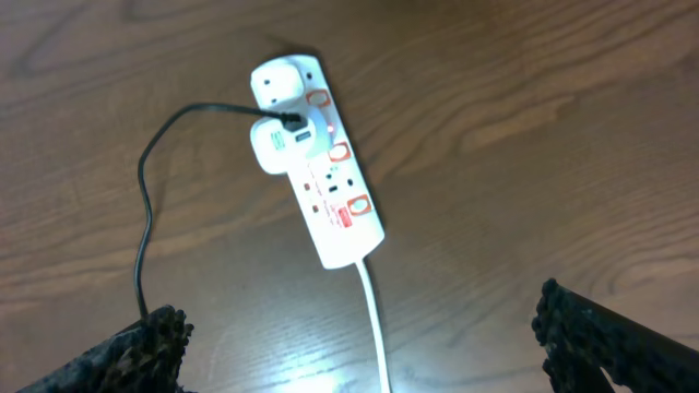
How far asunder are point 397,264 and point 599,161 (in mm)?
226

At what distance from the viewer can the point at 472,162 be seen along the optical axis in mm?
355

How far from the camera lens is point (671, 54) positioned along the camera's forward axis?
348 millimetres

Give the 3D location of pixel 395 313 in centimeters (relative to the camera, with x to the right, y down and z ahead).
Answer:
(5.0, 12.0, 35.5)

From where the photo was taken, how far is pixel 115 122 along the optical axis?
371mm

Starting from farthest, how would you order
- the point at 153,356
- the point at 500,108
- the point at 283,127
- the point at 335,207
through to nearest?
1. the point at 500,108
2. the point at 335,207
3. the point at 283,127
4. the point at 153,356

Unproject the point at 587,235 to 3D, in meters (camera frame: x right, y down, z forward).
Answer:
(0.239, 0.040, 0.348)

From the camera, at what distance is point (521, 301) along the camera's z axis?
350 mm

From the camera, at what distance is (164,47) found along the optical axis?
369 millimetres

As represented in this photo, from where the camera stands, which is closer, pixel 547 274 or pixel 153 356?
pixel 153 356

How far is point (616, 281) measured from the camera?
346 millimetres

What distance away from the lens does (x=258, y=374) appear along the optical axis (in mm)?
362

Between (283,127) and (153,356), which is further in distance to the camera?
(283,127)

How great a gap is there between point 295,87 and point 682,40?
382 millimetres

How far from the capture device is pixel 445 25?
358 mm

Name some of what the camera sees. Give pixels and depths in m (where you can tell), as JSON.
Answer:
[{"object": "socket", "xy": [327, 179], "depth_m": 0.333}, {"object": "white adapter", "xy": [277, 142], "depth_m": 0.303}, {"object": "white cord", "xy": [376, 326]}]

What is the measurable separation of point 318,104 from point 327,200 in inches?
3.58

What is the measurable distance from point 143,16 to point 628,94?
50.3cm
